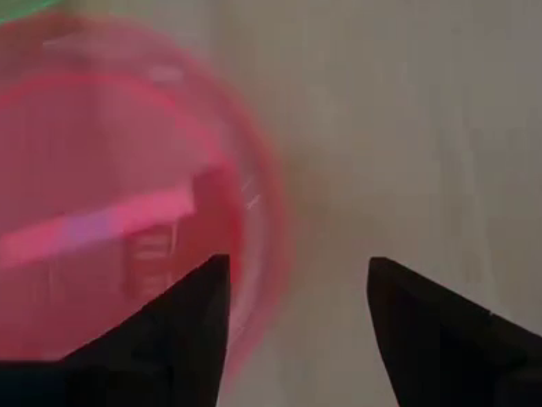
Operator: Do you see a pink plate anywhere? Return a boolean.
Robot: True
Operator: Estimate depth: point (453, 218). (Unit: mm) No need to be exact.
Robot: ~182 mm.
